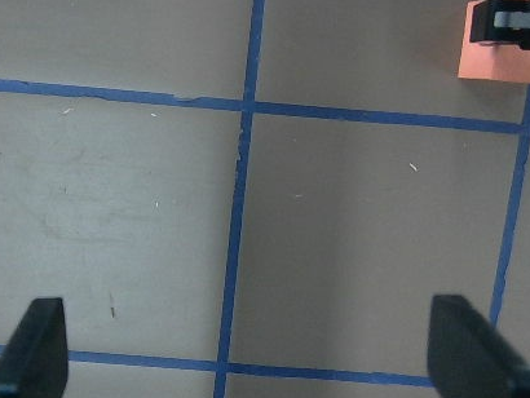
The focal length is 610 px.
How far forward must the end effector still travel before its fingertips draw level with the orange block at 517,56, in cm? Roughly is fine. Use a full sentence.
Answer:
The gripper's remaining advance to be level with the orange block at 517,56 is 31 centimeters.
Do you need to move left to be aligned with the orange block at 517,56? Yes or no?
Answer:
No.
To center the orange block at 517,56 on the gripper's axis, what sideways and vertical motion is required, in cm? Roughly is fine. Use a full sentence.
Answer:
Aligning the claw with the orange block at 517,56 in the gripper's frame takes 22 centimeters right and 5 centimeters up.
